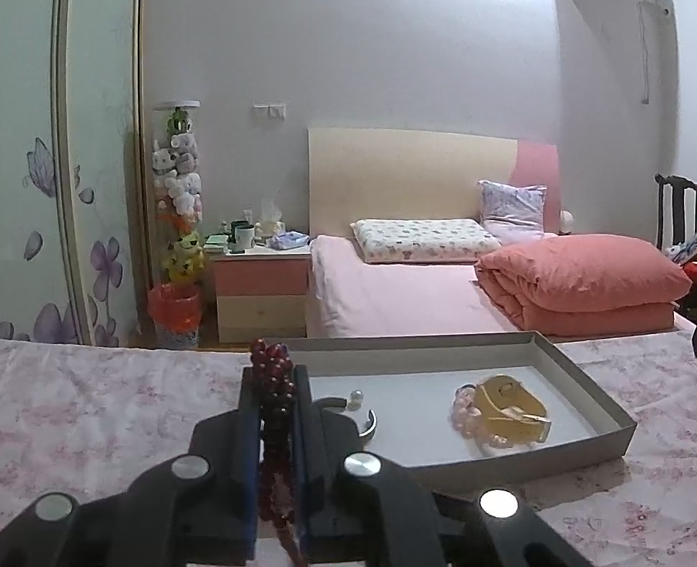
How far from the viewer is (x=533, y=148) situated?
2.316 meters

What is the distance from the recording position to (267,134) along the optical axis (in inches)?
84.90

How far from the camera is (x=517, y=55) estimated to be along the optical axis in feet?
7.260

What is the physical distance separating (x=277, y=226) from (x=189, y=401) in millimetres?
1823

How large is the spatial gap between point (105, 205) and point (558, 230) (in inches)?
94.99

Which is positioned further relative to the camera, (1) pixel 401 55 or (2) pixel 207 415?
(1) pixel 401 55

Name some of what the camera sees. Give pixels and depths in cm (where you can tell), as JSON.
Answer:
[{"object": "dark red bead necklace", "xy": [274, 437]}, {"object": "pink bead bracelet", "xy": [471, 415]}, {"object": "folded pink quilt", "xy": [586, 285], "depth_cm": 122.6}]

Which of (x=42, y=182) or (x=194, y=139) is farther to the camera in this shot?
(x=194, y=139)

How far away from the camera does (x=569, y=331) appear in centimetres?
127.2

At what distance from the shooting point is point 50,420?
12.85 inches

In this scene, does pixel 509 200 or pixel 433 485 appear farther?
pixel 509 200

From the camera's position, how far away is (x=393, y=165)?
2231 millimetres

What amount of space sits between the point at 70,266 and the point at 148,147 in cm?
94.3

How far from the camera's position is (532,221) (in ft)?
7.479

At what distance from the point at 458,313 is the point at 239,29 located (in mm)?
1751

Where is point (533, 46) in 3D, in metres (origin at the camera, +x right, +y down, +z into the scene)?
(1.162, -1.372, 2.208)

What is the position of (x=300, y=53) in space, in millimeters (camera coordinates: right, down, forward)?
(-210, -1181, 2060)

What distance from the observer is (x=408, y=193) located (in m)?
2.276
